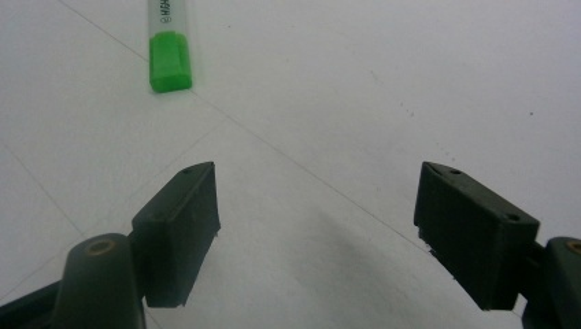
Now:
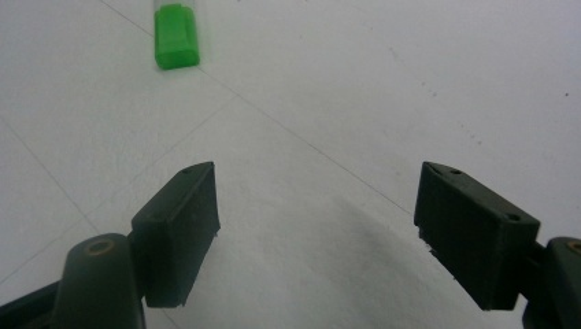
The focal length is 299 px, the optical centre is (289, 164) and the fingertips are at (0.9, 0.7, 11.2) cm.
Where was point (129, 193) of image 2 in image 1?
[125, 212]
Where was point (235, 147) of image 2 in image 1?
[225, 166]
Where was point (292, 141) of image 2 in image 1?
[279, 160]
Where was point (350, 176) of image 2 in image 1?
[333, 192]
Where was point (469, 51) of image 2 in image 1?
[443, 73]
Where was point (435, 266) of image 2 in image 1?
[412, 276]
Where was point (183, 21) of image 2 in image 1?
[176, 48]
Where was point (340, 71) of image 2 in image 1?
[324, 93]
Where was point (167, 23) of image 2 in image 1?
[162, 49]
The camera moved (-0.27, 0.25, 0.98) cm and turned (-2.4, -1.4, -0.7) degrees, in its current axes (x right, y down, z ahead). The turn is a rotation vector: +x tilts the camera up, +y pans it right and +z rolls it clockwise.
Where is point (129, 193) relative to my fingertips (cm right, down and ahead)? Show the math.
In image 1: (125, 212)
Lens distortion: small
Without the rotation = (125, 212) rotated by (2.4, 1.4, 0.7) degrees = (135, 197)
Parallax in x = 135 − 129 = 6 px, too small to triangulate
Depth ≈ 13.5 cm
Right of the camera = (x − centre x) × depth ÷ focal length = (129 − 289) × 13.5 ÷ 299 = -7.2 cm
Down from the camera = (y − centre y) × depth ÷ focal length = (193 − 164) × 13.5 ÷ 299 = 1.3 cm
From the fingertips = (right, down, depth) − fingertips = (-7.2, 1.3, 13.5) − (0.9, 0.7, 11.2) = (-8.1, 0.6, 2.3) cm
Is that point where the fingertips would close? no
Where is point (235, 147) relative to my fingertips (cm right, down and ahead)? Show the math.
In image 1: (225, 166)
Lens distortion: small
Without the rotation = (225, 166) rotated by (2.4, 1.4, 0.7) degrees = (233, 153)
Parallax in y = 153 − 147 = 6 px, too small to triangulate
Depth ≈ 14.8 cm
Right of the camera = (x − centre x) × depth ÷ focal length = (235 − 289) × 14.8 ÷ 299 = -2.7 cm
Down from the camera = (y − centre y) × depth ÷ focal length = (147 − 164) × 14.8 ÷ 299 = -0.8 cm
From the fingertips = (right, down, depth) − fingertips = (-2.7, -0.8, 14.8) − (0.9, 0.7, 11.2) = (-3.6, -1.5, 3.6) cm
Is that point where the fingertips would close? no
